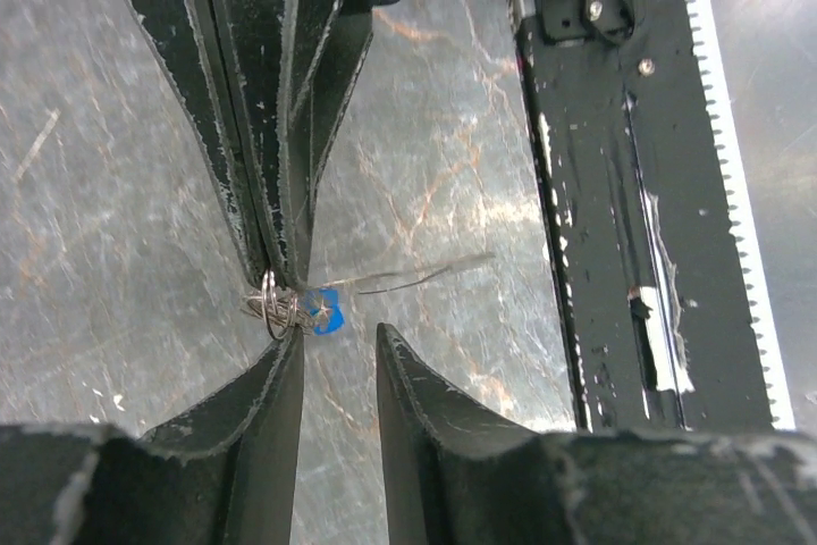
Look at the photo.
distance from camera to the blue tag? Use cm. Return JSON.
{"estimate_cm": 36.0}
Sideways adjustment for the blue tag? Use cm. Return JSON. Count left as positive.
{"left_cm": 1.4}
